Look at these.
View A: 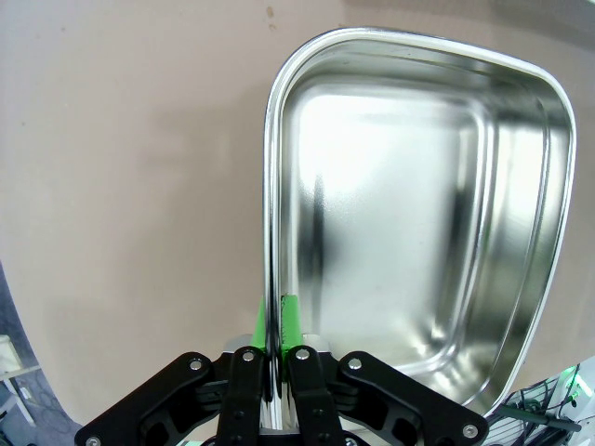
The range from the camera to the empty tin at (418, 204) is 24 cm.
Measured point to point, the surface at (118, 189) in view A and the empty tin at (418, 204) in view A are 24 cm apart.
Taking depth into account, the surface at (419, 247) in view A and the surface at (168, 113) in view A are 22 cm apart.
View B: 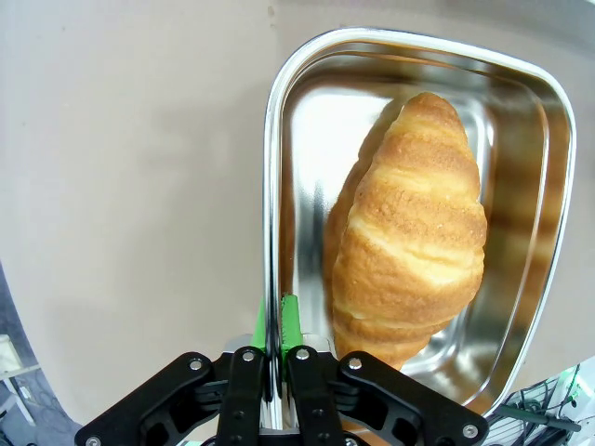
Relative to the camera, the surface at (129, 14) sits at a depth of 22 cm.
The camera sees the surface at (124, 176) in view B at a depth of 26 cm.
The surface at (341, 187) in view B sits 23 cm from the camera.
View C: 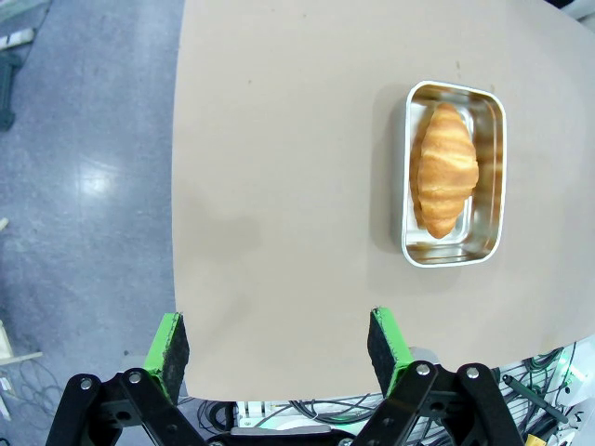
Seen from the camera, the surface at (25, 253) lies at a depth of 110 cm.
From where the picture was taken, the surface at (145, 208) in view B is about 26 cm away.
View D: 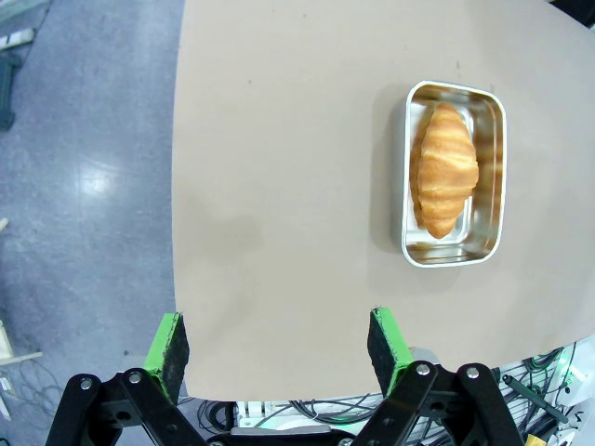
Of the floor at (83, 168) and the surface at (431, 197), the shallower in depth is the surface at (431, 197).
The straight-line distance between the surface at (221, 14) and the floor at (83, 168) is 106 cm.
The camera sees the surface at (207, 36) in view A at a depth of 23 cm.
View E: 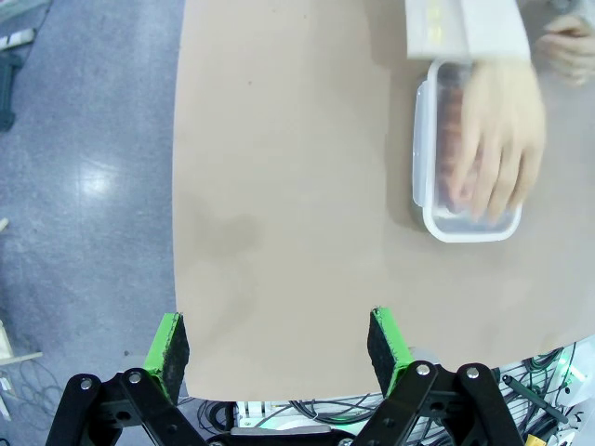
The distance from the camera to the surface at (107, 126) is 107 cm.
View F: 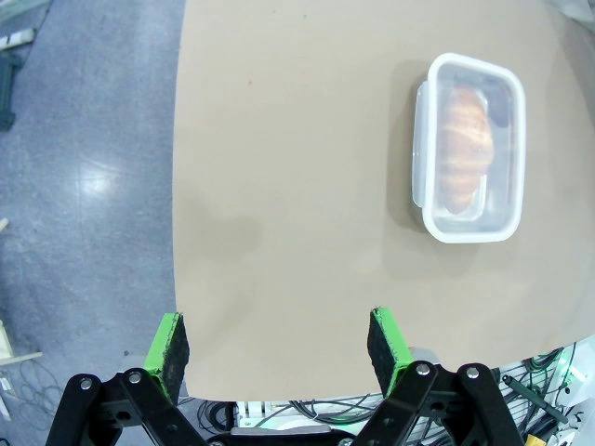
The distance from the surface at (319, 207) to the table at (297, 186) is 3 cm.
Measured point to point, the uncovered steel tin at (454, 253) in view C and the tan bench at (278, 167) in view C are 23 cm apart.
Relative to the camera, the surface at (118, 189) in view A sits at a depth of 26 cm.
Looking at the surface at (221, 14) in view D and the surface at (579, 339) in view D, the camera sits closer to the surface at (221, 14) in view D.
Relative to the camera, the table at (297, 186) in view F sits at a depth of 35 cm.
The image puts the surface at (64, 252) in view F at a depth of 113 cm.
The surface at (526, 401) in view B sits 54 cm from the camera.
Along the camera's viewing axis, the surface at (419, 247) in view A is 25 cm out.
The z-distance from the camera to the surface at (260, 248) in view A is 28 cm.
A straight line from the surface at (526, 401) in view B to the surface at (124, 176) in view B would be 82 cm long.
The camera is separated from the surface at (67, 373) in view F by 123 cm.
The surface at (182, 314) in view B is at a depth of 29 cm.
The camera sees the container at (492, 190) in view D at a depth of 35 cm.
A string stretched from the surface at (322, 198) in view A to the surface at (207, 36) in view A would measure 16 cm.
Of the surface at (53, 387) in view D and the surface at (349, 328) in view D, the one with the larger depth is the surface at (53, 387) in view D.
